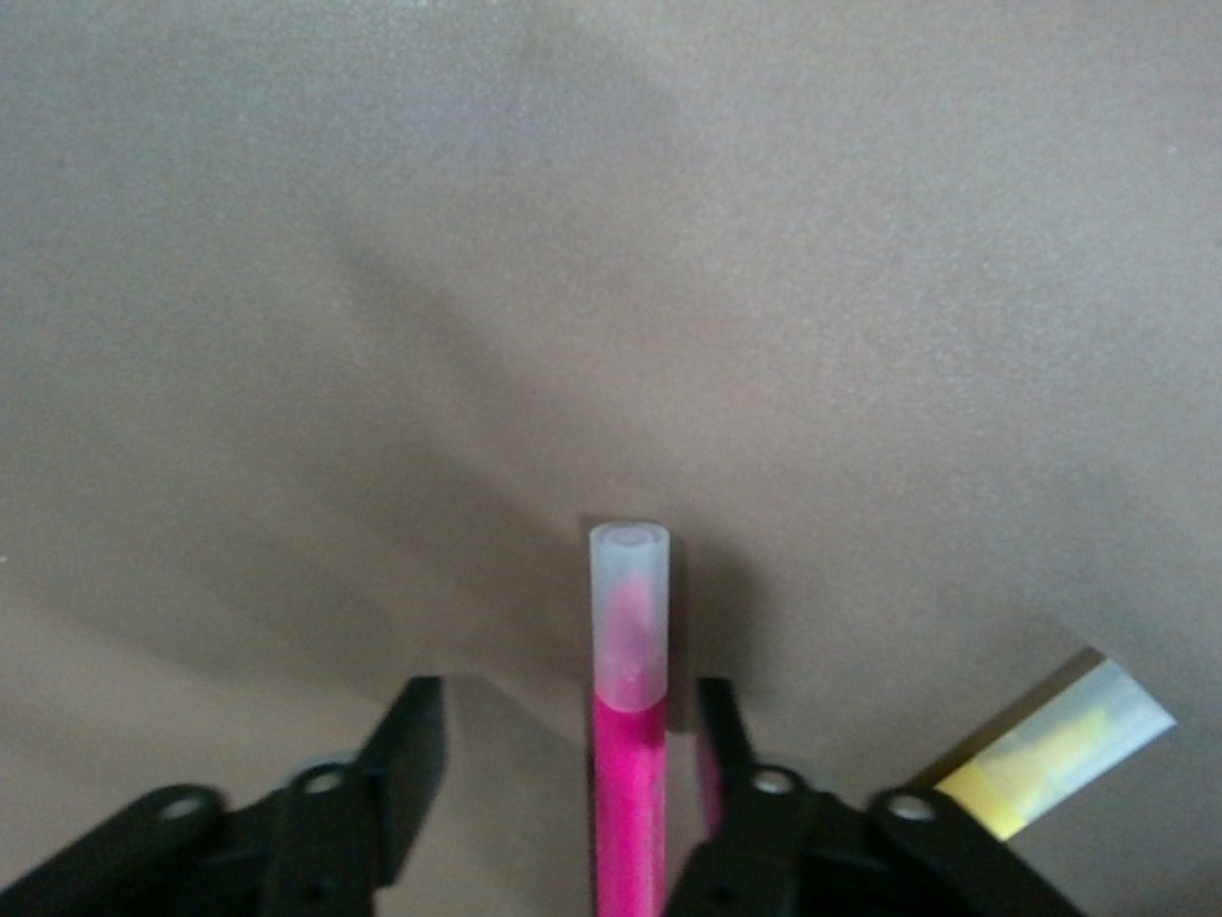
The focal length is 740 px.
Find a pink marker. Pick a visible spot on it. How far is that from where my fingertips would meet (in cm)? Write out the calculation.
Where the fingertips would meet: pixel (569, 746), depth ≈ 16.4 cm
Pink marker: pixel (631, 553), depth ≈ 14.0 cm
Forward = object depth − fingertip depth = 14.0 − 16.4 = -2.4 cm
Right of the fingertips ≈ 1.3 cm
Down from the fingertips ≈ -4.6 cm
Straight-line distance = √(forward² + right² + down²) = √((-2.4)² + 1.3² + (-4.6)²) = 5.3 cm
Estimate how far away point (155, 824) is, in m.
0.103
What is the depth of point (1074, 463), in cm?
13.7
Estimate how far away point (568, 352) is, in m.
0.138
